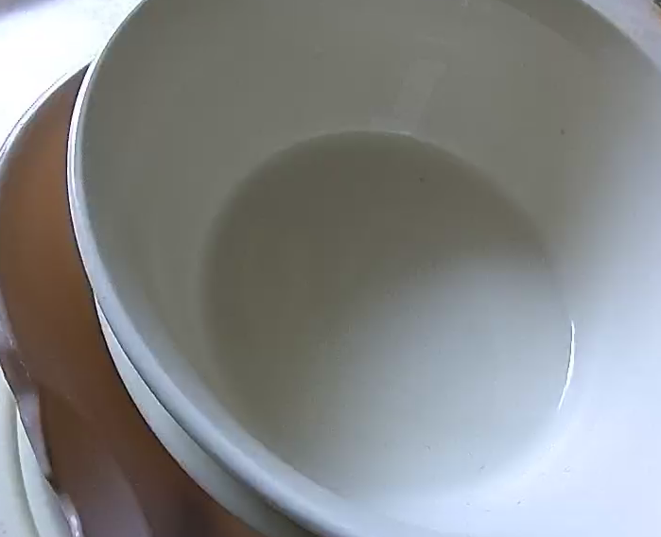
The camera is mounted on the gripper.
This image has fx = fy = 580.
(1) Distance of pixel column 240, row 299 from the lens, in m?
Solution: 0.111 metres.
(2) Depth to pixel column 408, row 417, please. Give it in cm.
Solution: I'd say 10.9 centimetres.
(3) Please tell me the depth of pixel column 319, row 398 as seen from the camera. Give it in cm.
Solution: 10.7 centimetres, roughly.
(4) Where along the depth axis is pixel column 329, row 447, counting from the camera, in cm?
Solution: Approximately 10.3 centimetres.
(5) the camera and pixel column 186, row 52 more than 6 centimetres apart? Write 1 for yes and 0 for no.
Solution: 1
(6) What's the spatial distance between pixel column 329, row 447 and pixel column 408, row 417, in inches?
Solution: Around 0.7 inches, point to point.
